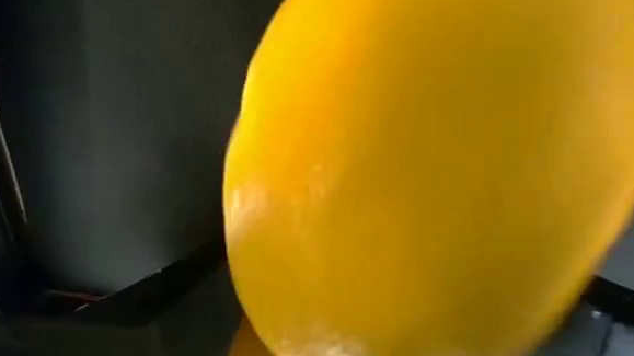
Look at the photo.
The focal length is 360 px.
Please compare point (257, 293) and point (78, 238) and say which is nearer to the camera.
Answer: Point (257, 293), it seems.
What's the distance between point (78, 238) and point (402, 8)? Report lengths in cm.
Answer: 12.2 cm or so.
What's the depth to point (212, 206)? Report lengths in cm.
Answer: Point (212, 206) sits about 9.7 cm away.
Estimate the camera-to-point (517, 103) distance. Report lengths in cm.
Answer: Looks like 4.9 cm.
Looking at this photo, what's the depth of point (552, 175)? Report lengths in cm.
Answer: The camera is 5.2 cm from point (552, 175).
